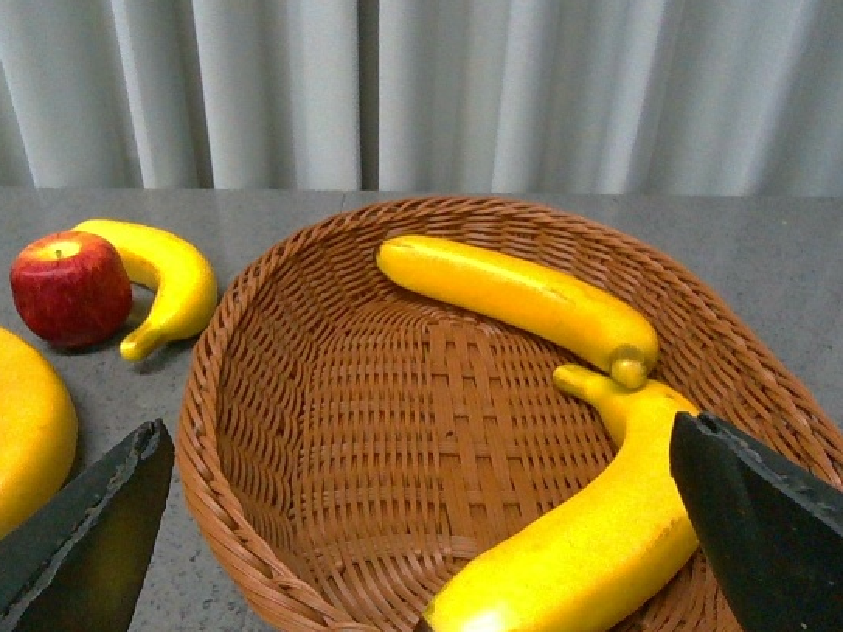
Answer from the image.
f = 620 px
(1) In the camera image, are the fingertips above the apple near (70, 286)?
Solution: no
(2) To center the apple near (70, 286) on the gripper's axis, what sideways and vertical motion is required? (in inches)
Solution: left: 6.9 inches, then down: 4.3 inches
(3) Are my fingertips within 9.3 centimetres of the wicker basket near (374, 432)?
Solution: no
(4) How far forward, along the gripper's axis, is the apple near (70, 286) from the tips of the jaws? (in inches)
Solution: 9.4 inches
